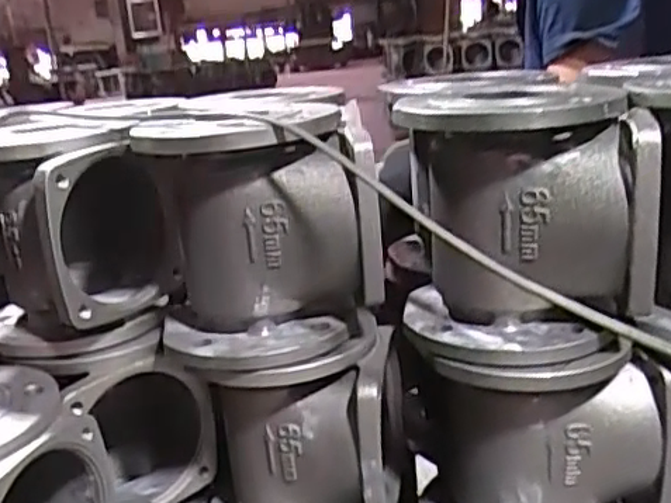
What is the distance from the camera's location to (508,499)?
67.4 cm

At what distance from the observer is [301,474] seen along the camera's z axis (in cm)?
68.8

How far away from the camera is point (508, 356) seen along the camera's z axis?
23.69 inches

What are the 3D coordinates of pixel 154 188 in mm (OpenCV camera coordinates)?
(-166, -57, 713)

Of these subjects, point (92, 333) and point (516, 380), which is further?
point (92, 333)

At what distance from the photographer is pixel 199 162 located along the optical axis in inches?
25.87

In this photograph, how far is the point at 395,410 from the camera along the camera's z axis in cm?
76.6

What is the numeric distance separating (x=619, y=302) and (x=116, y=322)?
1.417 feet

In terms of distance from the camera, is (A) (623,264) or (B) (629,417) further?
(B) (629,417)

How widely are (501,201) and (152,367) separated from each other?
13.88 inches

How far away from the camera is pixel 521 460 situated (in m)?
0.658

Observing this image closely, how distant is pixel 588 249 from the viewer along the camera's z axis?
59.9 cm

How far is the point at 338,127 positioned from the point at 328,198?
0.060 metres

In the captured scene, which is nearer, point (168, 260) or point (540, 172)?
point (540, 172)

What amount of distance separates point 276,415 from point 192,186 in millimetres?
215

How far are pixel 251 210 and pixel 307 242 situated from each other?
0.053 metres

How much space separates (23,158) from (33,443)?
23.8 centimetres

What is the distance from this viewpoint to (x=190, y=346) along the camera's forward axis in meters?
0.659

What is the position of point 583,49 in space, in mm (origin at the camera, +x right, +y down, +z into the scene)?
(312, -255, 1008)

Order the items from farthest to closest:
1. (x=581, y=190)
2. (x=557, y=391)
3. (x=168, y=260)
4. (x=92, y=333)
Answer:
(x=168, y=260), (x=92, y=333), (x=557, y=391), (x=581, y=190)

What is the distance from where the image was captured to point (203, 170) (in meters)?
0.668

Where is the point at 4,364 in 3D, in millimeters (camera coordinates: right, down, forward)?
(-300, 103, 700)

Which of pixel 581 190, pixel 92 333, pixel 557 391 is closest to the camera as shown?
pixel 581 190
